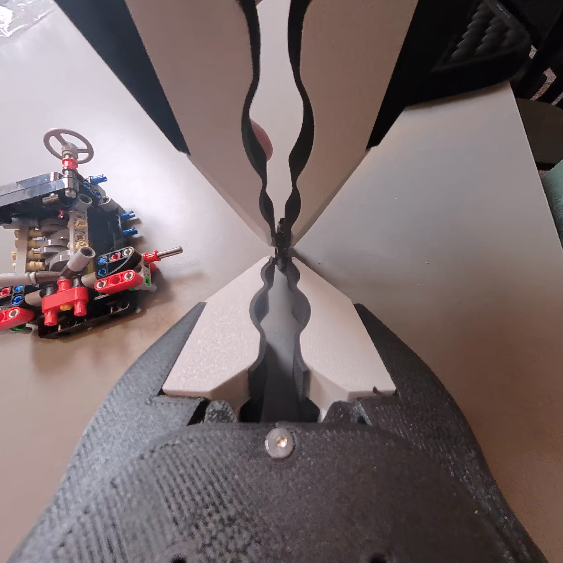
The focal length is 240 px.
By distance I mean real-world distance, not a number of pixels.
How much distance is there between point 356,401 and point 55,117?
340 mm

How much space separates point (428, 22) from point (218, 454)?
0.345 feet

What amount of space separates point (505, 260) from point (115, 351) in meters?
0.26

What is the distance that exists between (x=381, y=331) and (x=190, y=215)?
0.519 feet

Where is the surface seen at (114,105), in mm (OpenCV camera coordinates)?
(-159, -168, 226)

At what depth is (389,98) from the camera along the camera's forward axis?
6.6 cm

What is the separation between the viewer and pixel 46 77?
24.4 centimetres

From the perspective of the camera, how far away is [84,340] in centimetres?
15.2

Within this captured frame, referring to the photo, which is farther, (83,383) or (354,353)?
(83,383)

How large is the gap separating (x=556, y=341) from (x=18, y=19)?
0.59 meters

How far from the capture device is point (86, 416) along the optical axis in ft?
0.45

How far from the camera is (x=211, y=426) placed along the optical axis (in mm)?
53

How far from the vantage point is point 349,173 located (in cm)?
8.7

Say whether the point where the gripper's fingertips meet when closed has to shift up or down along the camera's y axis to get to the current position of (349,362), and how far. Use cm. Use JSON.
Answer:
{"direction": "down", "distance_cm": 3.9}

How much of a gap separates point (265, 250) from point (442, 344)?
0.13 meters

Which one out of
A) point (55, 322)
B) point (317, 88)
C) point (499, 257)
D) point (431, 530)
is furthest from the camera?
point (499, 257)

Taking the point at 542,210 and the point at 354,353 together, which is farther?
the point at 542,210

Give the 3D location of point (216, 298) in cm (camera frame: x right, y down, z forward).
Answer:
(-2.7, 0.7, 9.8)

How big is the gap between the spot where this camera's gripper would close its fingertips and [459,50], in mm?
236

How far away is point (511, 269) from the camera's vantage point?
154 mm

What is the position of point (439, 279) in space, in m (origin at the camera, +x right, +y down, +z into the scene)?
(0.104, -0.001, 0.155)

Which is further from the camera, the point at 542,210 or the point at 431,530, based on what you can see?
the point at 542,210

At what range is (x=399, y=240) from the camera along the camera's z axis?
0.17 m

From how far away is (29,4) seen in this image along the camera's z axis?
0.28 m

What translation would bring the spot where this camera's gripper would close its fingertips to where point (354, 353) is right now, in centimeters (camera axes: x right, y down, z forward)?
(2.3, 3.7, -7.8)

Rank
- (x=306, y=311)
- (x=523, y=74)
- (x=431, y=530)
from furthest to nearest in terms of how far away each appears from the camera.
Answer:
(x=523, y=74) > (x=306, y=311) > (x=431, y=530)

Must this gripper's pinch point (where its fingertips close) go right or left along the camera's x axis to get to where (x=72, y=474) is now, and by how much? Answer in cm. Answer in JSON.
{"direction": "left", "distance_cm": 4.3}
